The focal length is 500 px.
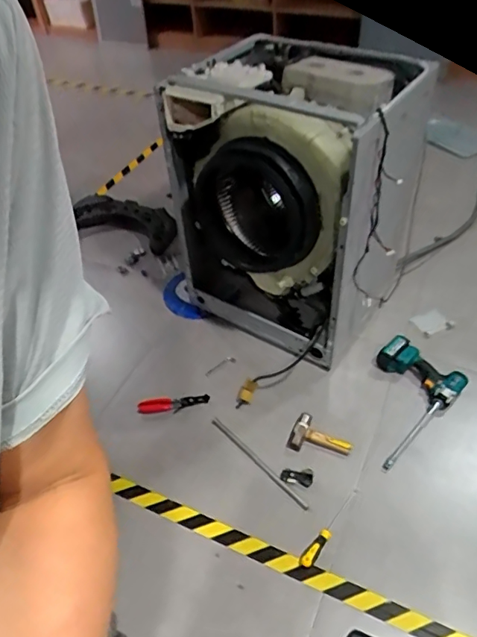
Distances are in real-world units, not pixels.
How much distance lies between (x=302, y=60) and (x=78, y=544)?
139.4cm

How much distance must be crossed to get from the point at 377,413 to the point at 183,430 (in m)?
0.573

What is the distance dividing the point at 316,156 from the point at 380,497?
88.2 centimetres

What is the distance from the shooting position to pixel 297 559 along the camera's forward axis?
3.945ft

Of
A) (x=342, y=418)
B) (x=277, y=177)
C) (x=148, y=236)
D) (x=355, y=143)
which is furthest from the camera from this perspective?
(x=148, y=236)

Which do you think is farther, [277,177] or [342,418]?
[342,418]

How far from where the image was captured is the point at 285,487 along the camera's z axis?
1338 mm

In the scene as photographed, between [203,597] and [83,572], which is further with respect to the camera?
[203,597]

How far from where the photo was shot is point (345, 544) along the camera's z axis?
121.0 centimetres

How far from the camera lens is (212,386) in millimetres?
1552

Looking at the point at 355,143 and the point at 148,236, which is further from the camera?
the point at 148,236

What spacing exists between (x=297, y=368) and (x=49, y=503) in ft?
4.216

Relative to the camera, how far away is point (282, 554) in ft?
3.998

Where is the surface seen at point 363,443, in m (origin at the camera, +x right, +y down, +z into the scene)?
(0.350, 0.350, 1.390)

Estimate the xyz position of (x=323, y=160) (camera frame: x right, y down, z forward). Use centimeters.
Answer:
(20.9, -38.5, 121.3)

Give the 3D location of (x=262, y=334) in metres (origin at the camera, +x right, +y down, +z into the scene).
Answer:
(0.081, 0.054, 1.659)

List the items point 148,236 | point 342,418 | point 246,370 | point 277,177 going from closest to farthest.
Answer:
point 277,177 → point 342,418 → point 246,370 → point 148,236

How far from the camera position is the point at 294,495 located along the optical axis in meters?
1.318

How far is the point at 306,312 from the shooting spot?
1.611m

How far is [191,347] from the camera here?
1.671 meters

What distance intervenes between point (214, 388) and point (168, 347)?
241mm

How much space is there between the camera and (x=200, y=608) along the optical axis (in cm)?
119.7

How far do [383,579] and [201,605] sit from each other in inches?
17.20
